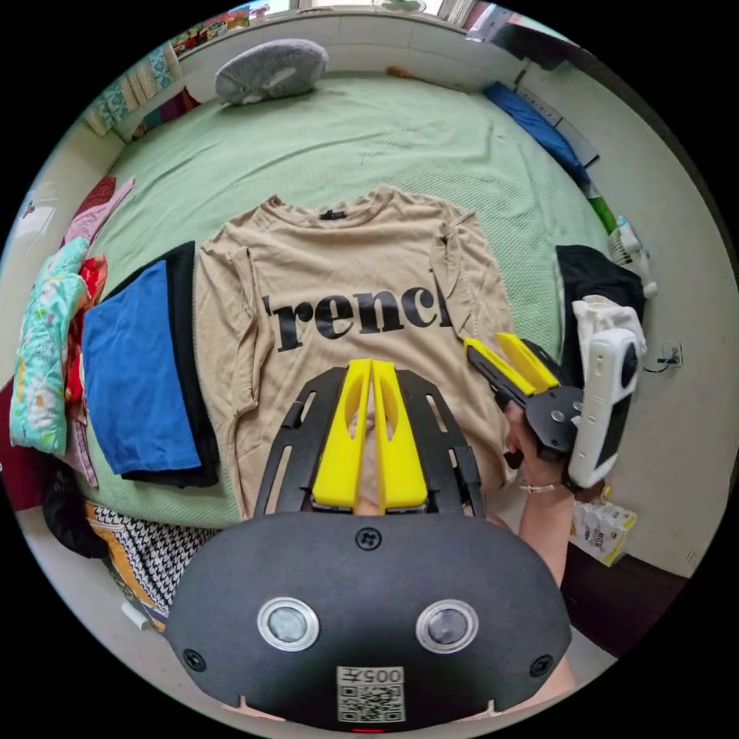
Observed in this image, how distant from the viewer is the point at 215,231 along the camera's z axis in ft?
0.903

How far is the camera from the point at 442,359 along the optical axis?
311mm

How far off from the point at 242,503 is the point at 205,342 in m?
0.264

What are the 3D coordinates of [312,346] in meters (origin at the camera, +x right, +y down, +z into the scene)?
(-0.085, -0.039, 0.299)

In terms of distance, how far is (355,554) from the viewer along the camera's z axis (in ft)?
0.140

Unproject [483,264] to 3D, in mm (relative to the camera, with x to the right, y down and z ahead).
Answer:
(192, -188, 317)

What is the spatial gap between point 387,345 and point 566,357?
13.12 inches

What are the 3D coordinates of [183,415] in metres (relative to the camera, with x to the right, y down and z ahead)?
(-0.273, 0.060, 0.236)

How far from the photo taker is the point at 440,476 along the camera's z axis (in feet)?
0.222

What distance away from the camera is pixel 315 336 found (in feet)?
0.981

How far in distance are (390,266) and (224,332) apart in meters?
0.274

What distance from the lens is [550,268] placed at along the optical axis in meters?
0.337

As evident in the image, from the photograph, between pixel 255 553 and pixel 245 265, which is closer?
pixel 255 553

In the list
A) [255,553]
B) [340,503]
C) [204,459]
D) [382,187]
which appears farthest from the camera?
[382,187]

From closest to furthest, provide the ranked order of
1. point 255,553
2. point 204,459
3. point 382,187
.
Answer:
point 255,553 < point 204,459 < point 382,187

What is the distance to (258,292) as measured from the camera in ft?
0.941

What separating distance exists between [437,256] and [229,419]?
0.412 metres

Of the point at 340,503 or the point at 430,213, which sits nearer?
the point at 340,503

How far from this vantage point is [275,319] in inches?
11.53

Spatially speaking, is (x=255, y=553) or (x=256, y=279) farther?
(x=256, y=279)

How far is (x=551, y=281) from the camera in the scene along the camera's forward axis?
33.5 centimetres

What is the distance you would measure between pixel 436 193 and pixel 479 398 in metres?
0.388

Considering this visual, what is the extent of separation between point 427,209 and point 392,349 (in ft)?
0.875
